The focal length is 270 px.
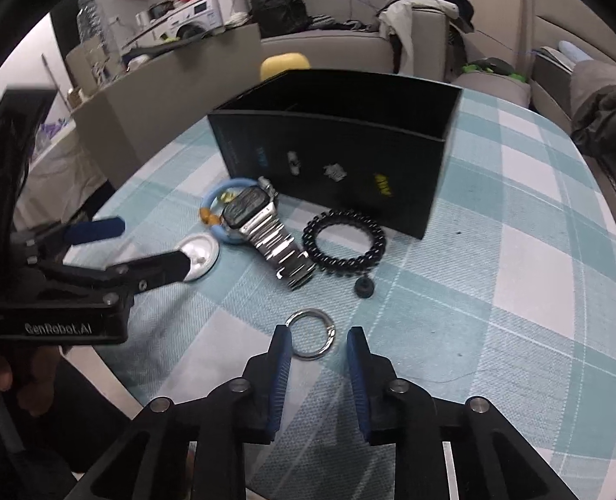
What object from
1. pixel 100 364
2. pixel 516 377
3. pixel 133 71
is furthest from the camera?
pixel 133 71

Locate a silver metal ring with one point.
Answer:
[311, 334]

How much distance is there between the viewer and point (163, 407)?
0.196ft

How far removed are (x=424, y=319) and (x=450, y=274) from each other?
3.6cm

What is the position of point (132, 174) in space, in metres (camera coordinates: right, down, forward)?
(-0.351, -0.155, 0.437)

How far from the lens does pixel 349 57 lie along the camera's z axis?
1.095 m

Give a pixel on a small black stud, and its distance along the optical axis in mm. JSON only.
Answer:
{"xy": [363, 288], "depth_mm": 144}

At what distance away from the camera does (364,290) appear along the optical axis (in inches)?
5.64

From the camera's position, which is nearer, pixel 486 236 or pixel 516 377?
pixel 516 377

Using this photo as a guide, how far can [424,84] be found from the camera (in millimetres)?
180

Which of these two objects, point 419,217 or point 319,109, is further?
point 319,109

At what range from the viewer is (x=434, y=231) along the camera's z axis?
0.169m

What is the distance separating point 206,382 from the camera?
0.126 m

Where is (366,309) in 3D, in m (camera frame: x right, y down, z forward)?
(0.032, 0.032, 0.142)

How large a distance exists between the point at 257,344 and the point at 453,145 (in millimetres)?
262

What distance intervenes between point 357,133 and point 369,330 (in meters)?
0.106

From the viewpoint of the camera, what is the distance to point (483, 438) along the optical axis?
0.144 feet

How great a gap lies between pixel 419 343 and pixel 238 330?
100 millimetres

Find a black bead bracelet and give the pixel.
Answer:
(345, 242)

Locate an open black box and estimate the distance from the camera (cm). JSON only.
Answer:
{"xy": [339, 151], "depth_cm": 15.0}

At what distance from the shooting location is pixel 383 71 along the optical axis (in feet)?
3.532
